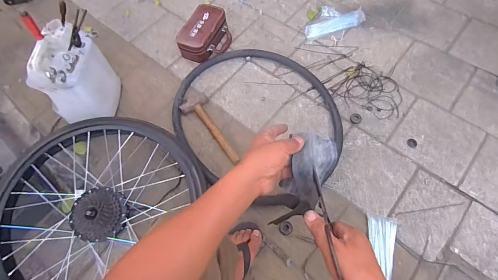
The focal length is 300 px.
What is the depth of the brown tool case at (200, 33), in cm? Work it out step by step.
Edges: (201, 4), (201, 62)
True size ≈ 24.8 cm
Size in the image = 62 - 4 = 58 px
Depth = focal length × true size / size in the image = 300 × 24.8 / 58 = 128.3 cm
